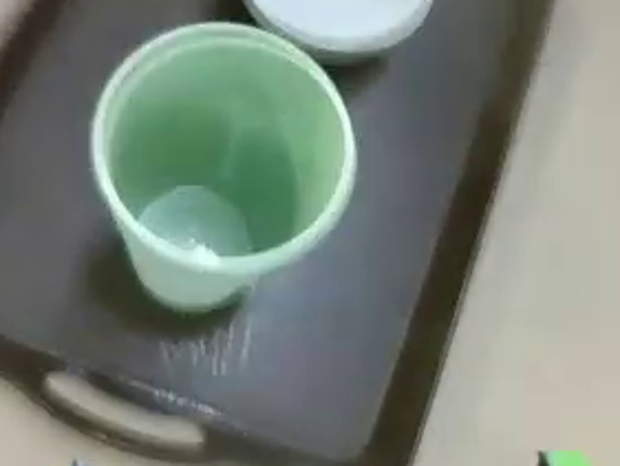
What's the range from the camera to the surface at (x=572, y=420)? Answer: Roughly 0.446m.
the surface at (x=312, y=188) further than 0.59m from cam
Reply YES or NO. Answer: NO.
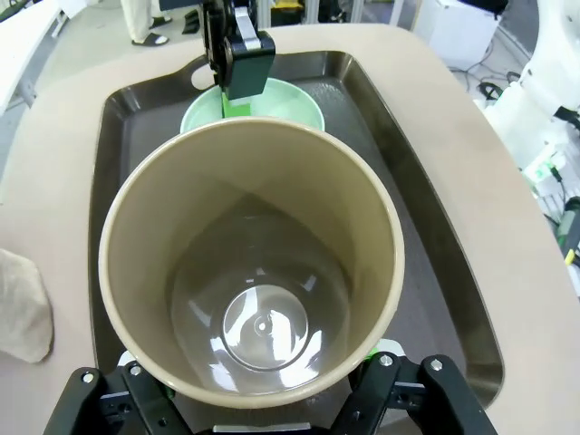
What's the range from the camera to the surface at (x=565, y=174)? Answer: Roughly 0.511m.
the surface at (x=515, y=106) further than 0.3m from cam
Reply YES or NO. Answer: YES.
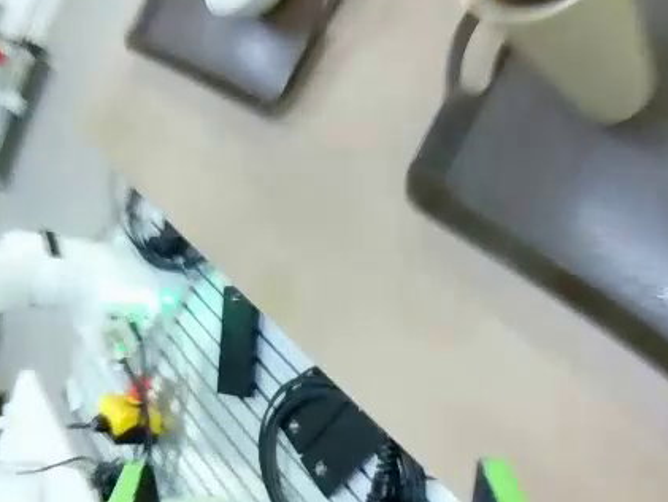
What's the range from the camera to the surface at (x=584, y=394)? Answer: Roughly 0.351m.
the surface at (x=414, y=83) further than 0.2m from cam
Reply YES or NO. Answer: YES.
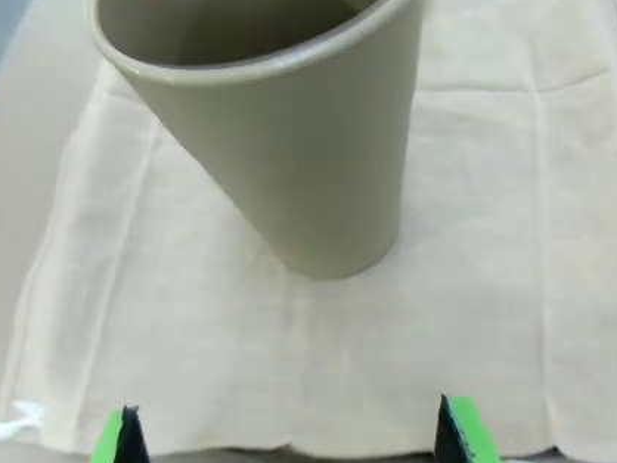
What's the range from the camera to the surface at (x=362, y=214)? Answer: Roughly 0.192m.
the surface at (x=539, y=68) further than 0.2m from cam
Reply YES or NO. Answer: YES.
